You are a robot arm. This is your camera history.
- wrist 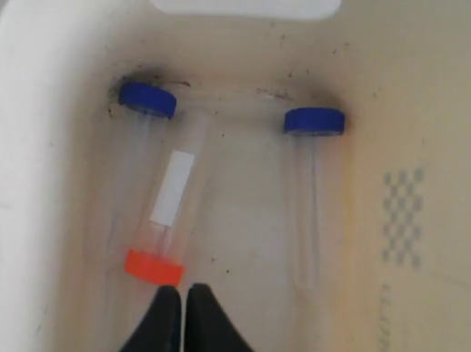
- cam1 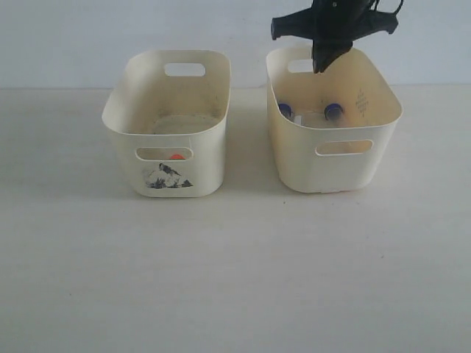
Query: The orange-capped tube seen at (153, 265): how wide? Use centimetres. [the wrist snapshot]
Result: roughly 3.0 cm
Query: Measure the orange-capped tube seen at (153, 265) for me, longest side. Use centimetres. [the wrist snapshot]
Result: Around 10.9 cm, longest side.
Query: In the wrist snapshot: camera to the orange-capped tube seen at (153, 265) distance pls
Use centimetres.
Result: Approximately 26.0 cm.
